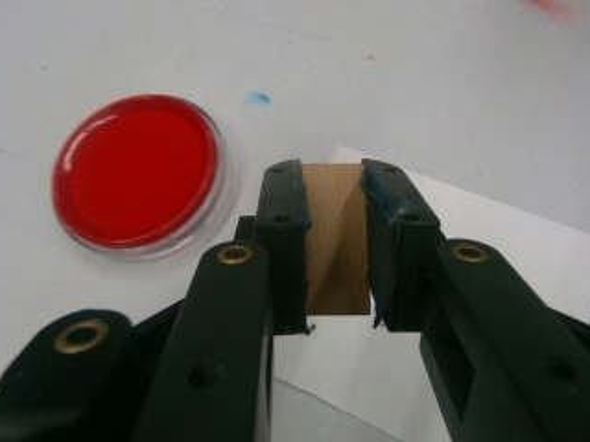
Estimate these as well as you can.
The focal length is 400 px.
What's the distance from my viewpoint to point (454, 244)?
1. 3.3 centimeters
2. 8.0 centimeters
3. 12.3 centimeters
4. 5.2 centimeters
2
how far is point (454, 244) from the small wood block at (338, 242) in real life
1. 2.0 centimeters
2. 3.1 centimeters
2
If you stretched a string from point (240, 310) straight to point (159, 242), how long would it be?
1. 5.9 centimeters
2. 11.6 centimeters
2
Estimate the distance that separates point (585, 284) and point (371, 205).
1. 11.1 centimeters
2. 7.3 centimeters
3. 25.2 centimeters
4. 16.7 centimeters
1
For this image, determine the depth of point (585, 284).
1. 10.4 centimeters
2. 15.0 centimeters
2
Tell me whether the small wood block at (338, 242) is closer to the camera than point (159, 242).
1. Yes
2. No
1
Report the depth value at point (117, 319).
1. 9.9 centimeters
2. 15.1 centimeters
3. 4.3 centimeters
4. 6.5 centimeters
4
